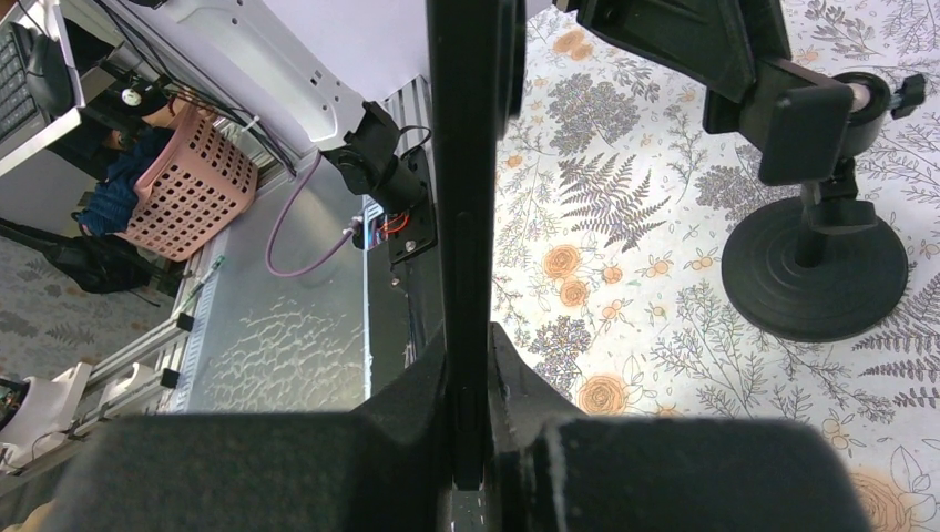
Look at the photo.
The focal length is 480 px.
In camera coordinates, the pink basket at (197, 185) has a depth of 86 cm.
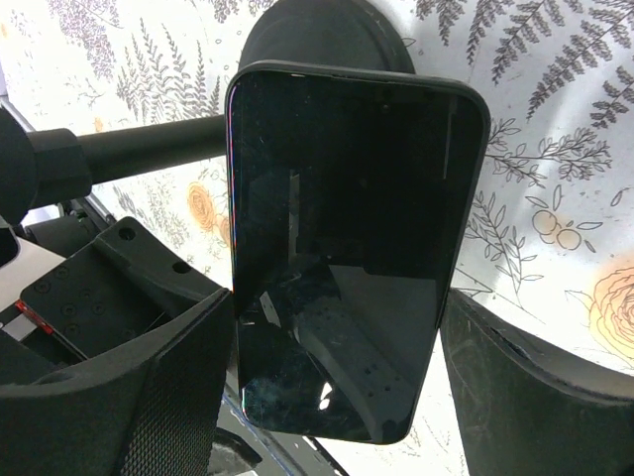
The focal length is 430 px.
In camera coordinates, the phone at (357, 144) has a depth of 11 cm.
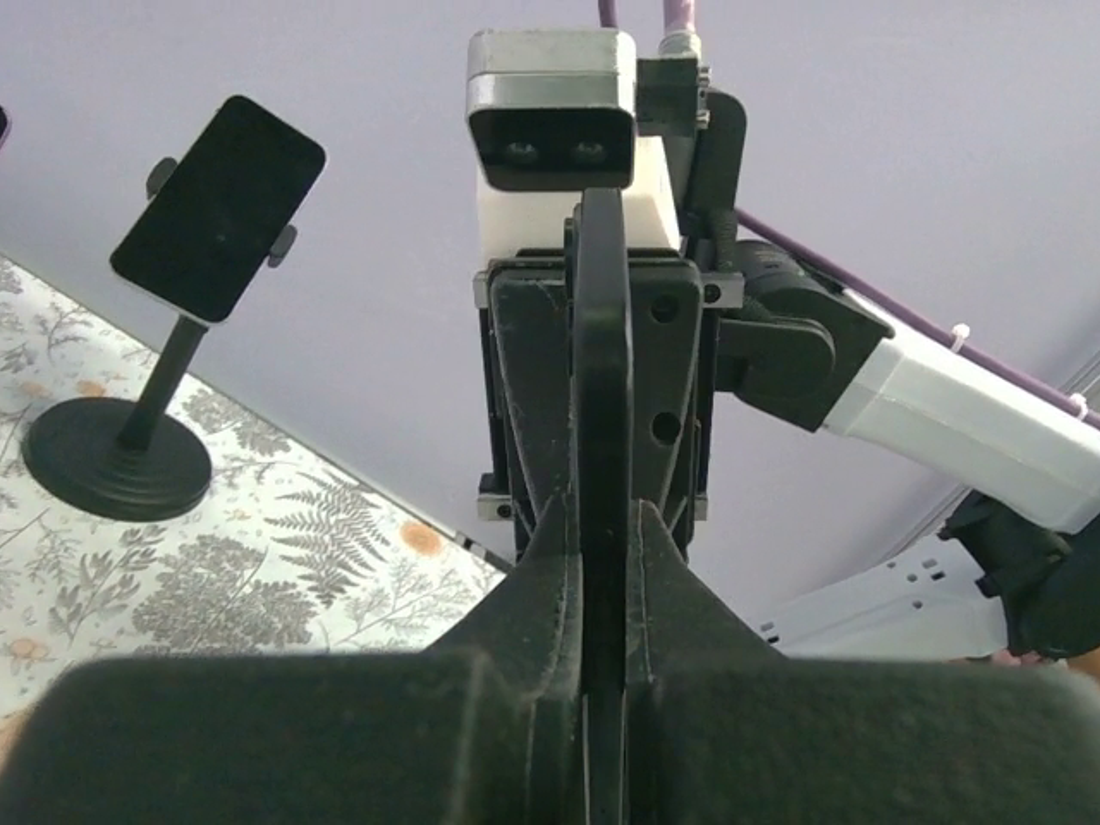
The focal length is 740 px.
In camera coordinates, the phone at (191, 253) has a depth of 45 cm.
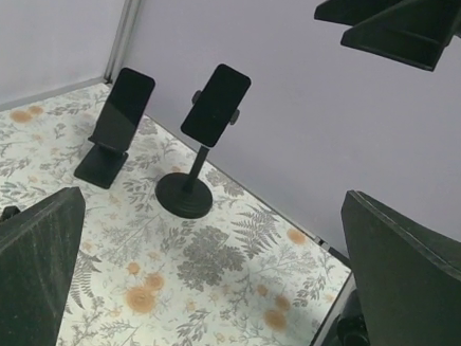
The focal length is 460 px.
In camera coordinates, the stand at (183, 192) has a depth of 88 cm.
